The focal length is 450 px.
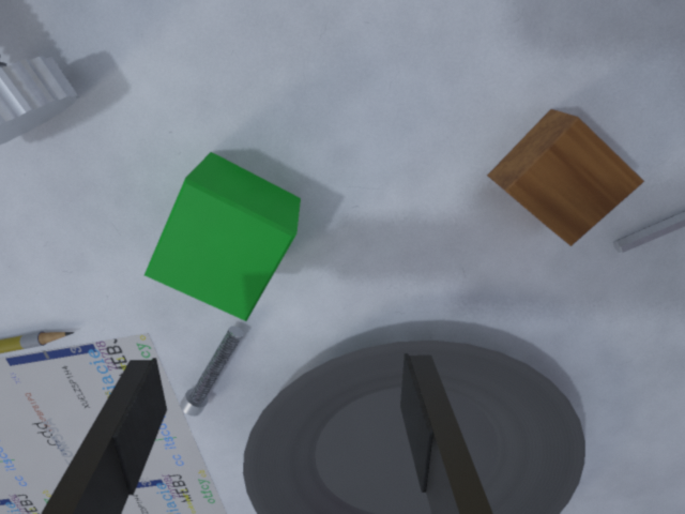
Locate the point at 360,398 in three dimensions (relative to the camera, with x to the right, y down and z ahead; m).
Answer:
(0.009, 0.074, 0.236)

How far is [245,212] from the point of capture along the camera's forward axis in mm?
149

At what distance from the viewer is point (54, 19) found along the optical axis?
0.156 metres

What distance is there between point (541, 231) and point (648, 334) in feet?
0.271

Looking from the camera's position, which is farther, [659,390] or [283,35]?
[659,390]

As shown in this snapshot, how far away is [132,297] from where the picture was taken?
0.208 metres

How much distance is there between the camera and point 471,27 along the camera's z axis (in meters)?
0.167

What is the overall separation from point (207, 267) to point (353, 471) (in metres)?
0.167

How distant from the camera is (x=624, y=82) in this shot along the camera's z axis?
0.586ft

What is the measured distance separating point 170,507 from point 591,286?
0.885ft

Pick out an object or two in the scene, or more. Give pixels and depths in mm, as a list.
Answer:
- bolt (211, 373): 217 mm
- plate (365, 447): 251 mm
- block (225, 237): 152 mm

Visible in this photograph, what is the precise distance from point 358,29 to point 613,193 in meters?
0.112

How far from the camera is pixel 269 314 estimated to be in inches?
8.48

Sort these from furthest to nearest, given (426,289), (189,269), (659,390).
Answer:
(659,390), (426,289), (189,269)

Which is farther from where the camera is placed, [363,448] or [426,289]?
[363,448]

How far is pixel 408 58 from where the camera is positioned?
170 mm

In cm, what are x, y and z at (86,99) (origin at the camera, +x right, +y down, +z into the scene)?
(-10.1, -6.2, 16.9)

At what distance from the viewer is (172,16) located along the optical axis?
0.521ft
